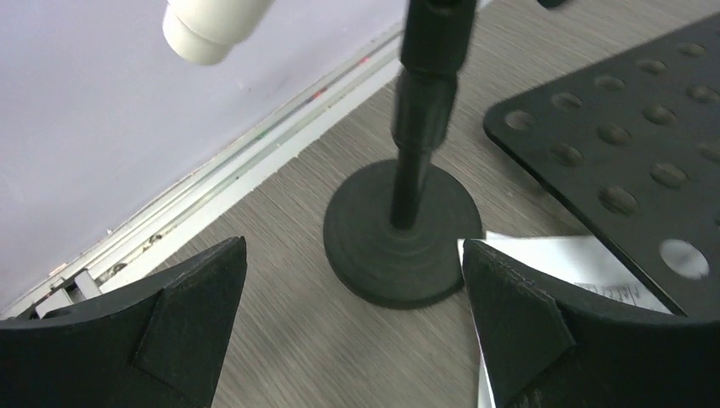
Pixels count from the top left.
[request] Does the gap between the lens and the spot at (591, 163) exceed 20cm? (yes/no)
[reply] Yes
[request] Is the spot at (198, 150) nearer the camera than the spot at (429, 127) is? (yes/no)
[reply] No
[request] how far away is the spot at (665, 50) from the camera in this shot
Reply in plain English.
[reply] Roughly 30.5cm from the viewpoint.
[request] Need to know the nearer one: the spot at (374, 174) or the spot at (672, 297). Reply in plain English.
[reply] The spot at (672, 297) is closer.
